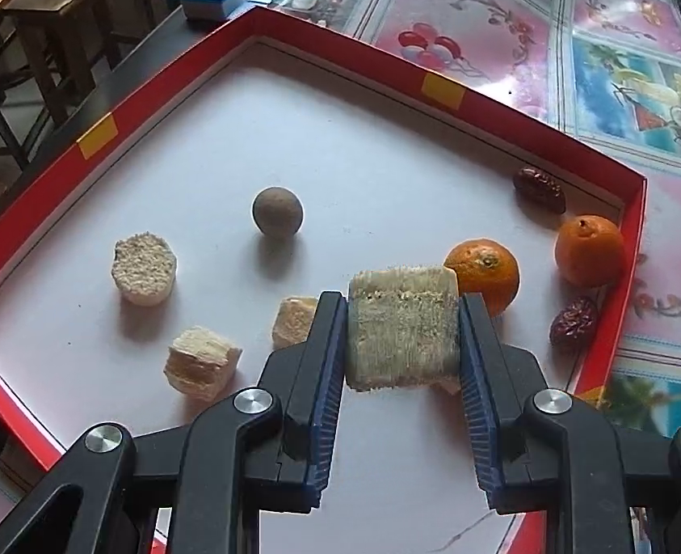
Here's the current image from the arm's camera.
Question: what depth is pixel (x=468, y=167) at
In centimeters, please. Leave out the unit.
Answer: 26

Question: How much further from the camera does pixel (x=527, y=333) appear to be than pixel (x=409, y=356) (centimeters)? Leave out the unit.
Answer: 10

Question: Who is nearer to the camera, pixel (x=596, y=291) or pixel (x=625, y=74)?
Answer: pixel (x=596, y=291)

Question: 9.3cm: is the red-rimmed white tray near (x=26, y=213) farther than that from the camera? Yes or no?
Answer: yes

